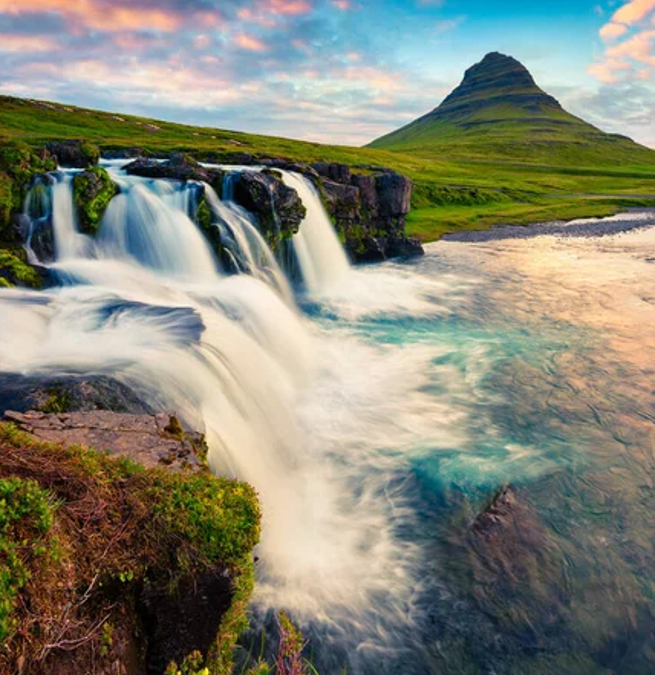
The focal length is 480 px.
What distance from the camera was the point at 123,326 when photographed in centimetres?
1271

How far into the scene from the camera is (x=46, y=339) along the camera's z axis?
11864 millimetres

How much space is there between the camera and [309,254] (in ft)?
96.2

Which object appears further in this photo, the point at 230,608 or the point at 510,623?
the point at 510,623

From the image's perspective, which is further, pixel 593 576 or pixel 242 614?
pixel 593 576

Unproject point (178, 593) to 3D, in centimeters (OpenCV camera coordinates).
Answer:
(-151, 261, 518)

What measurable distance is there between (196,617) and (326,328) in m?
17.0

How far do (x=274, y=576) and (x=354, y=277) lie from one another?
24437 millimetres

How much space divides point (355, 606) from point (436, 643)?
137 centimetres

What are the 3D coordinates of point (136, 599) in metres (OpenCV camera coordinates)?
(-1.83, 2.53, 4.94)

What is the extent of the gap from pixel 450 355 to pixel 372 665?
40.9 feet

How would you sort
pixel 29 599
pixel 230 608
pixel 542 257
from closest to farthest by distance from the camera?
1. pixel 29 599
2. pixel 230 608
3. pixel 542 257

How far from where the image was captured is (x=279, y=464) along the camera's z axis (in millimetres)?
11225

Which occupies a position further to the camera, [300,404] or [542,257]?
[542,257]

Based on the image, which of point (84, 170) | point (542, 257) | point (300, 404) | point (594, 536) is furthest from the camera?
point (542, 257)

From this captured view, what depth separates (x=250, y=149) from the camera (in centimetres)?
6901

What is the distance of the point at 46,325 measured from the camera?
12.6 metres

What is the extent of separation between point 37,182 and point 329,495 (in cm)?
1736

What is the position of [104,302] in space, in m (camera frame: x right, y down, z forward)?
(-6.43, -1.06, 14.45)

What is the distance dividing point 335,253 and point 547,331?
16.4 metres

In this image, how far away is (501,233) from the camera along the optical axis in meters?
48.7

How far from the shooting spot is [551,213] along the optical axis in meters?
61.8

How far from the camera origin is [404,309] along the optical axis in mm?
23986
